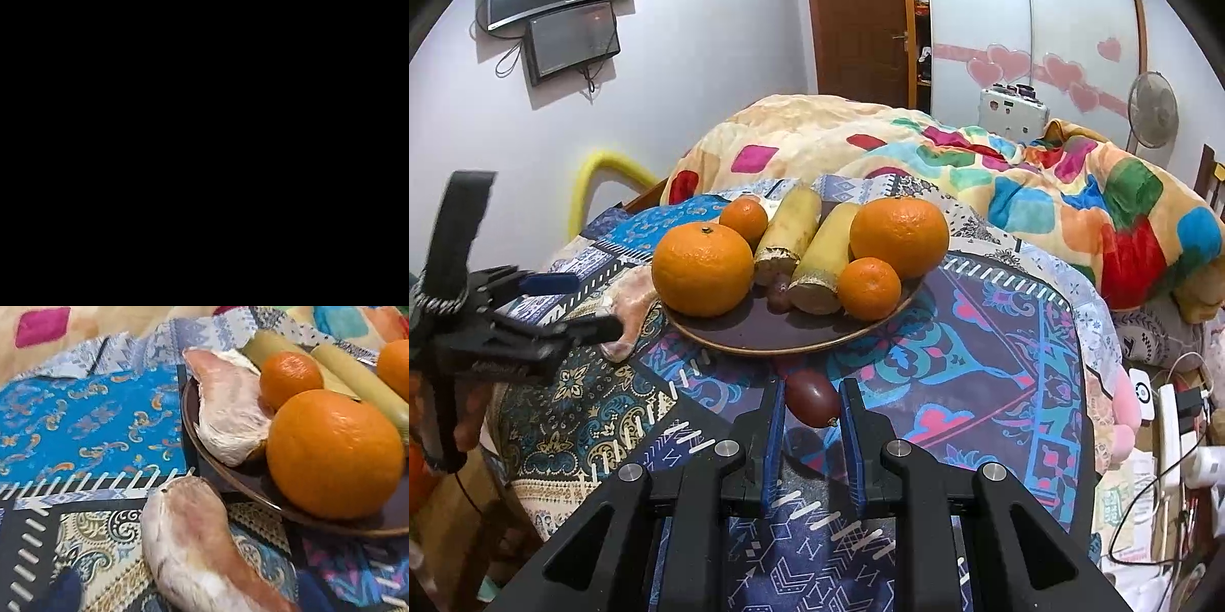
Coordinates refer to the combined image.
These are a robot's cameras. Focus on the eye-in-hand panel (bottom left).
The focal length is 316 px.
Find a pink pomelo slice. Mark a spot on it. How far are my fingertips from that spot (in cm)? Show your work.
Where the fingertips would meet: pixel (189, 568), depth ~ 13.1 cm
Pink pomelo slice: pixel (214, 572), depth ~ 11.9 cm
Forward = object depth - fingertip depth = 11.9 - 13.1 = -1.2 cm
Right of the fingertips ~ 1.0 cm
Down from the fingertips ~ -0.2 cm
Distance = sqrt(forward**2 + right**2 + down**2) = sqrt((-1.2)**2 + 1.0**2 + (-0.2)**2) = 1.6 cm
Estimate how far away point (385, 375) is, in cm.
18.2
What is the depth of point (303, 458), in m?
0.119
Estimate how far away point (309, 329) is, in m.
0.390
